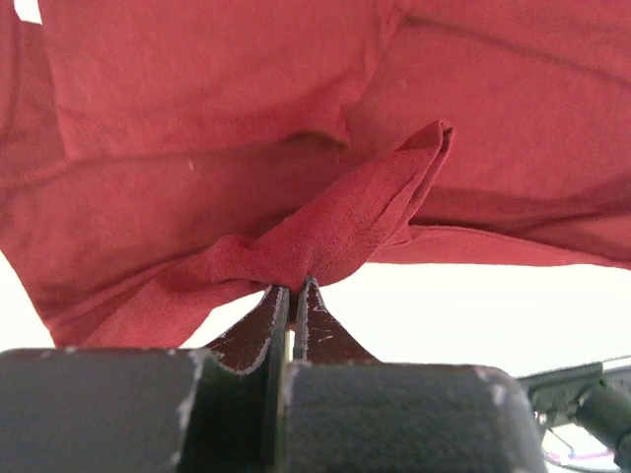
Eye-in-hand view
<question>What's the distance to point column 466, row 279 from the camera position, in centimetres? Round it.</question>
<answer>36 centimeters</answer>
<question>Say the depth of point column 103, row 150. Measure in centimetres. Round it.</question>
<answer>24 centimeters</answer>
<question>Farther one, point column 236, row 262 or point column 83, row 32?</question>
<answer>point column 83, row 32</answer>
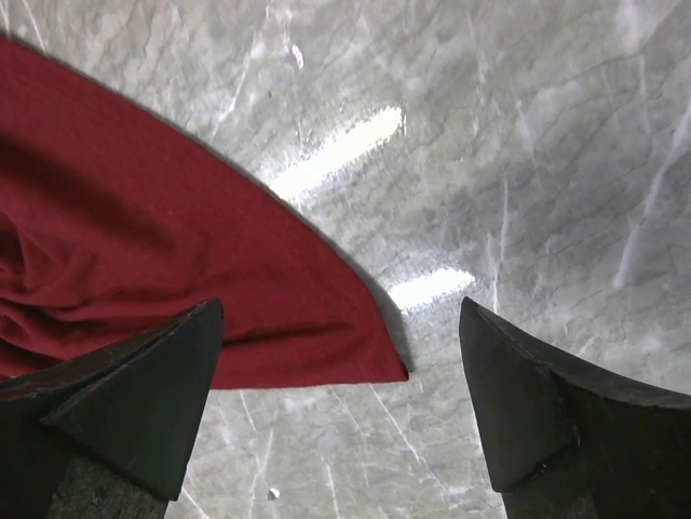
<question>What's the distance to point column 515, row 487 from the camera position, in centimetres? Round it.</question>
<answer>10 centimeters</answer>
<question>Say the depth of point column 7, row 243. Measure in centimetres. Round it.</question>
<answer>29 centimeters</answer>
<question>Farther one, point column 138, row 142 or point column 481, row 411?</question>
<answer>point column 138, row 142</answer>
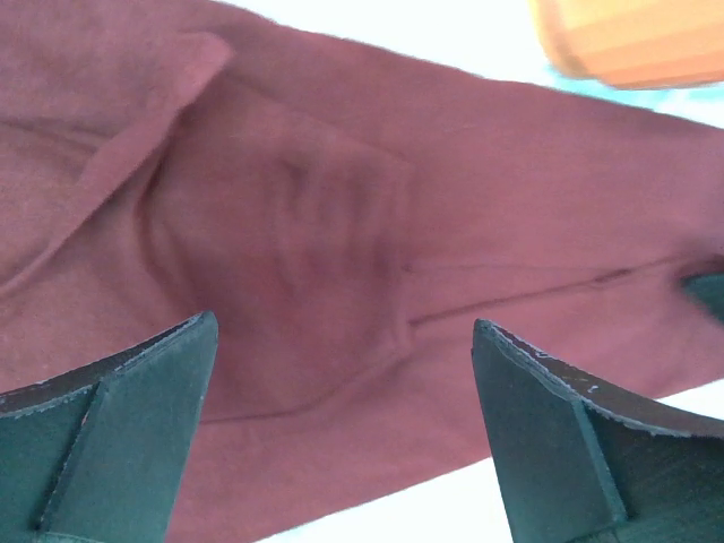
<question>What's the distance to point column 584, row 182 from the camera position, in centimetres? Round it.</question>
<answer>30 centimeters</answer>
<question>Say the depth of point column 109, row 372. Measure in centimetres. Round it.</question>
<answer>9 centimeters</answer>
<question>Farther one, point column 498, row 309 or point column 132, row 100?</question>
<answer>point column 498, row 309</answer>
